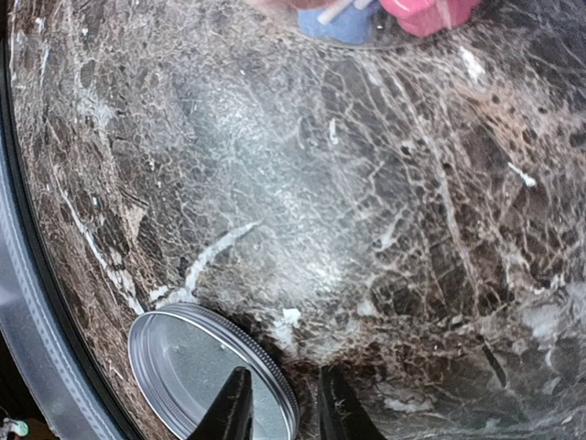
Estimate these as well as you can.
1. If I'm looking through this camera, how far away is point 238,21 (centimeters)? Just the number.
8.6
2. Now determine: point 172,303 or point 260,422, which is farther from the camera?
point 172,303
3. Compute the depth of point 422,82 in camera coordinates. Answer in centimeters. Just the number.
6.7
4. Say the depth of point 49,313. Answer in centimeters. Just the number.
21.1
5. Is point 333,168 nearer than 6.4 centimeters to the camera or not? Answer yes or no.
no
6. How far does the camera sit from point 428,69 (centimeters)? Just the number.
6.5
